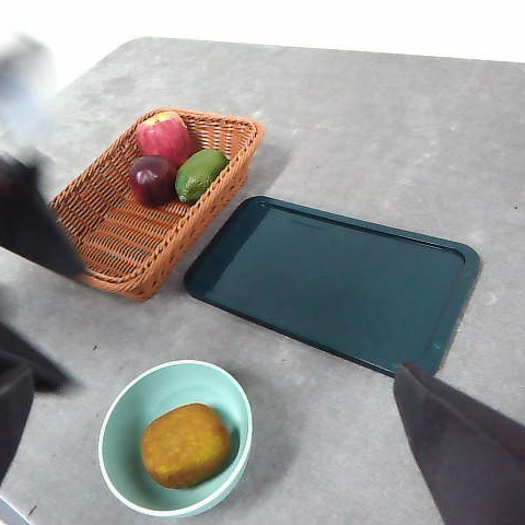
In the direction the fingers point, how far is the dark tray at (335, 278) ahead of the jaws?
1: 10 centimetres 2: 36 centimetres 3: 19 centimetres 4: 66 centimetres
2
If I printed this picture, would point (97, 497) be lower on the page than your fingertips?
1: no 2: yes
2
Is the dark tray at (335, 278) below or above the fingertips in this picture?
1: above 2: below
1
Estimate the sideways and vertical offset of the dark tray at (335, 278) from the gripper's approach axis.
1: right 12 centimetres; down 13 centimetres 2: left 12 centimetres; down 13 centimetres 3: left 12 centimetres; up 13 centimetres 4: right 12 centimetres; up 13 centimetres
1
